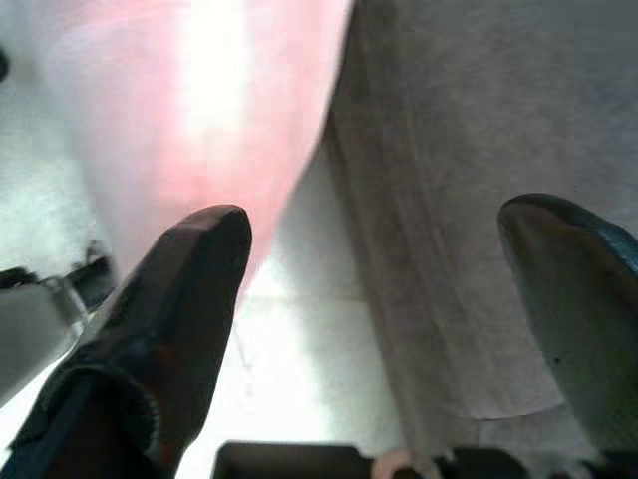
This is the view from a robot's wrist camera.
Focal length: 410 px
Query: The spot at (626,284) is how far from the camera (centimetres)? A rough figure will do. Say it as you would aloud.
Result: six centimetres
Query: What's the distance to the spot at (549,72) from the camera position (centimetres)? A rough figure will do. Say it as you would aloud.
Result: thirty-two centimetres
Query: the spot at (405,292) further than 28 centimetres from cam
Answer yes or no.
Result: yes
Query: Which sits in front relative to the camera, the spot at (378,16) or the spot at (106,315)?
Result: the spot at (106,315)
Query: Checking: how far is the spot at (461,41) from my camera right now (centimetres)? A rough figure will do. Say it as you would aloud.
Result: thirty-two centimetres
Query: How far does the spot at (581,463) lie from the point of view of this shot (centimetres)? A rough figure will do. Say it as you would aloud.
Result: five centimetres
